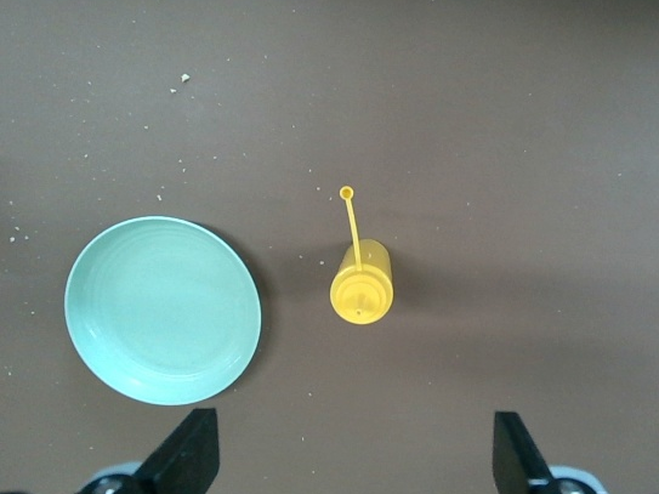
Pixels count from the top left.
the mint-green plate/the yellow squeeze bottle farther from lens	the mint-green plate
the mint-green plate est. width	19.8 centimetres
